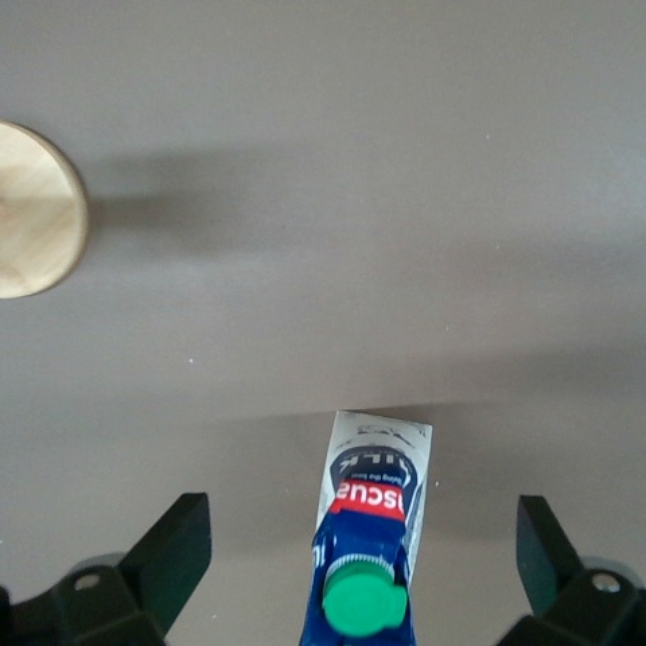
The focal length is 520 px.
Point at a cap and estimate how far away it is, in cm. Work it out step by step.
Pixel: (362, 599)
Opposite edges: (323, 599), (407, 599)
Size in the image = 407 - 323 = 84 px
Actual size ≈ 3.6 cm
Distance from the camera = focal length * actual size / size in the image = 520 * 3.6 / 84 = 22.3 cm
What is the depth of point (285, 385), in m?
0.404
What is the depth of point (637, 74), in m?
0.365
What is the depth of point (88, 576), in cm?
10.7
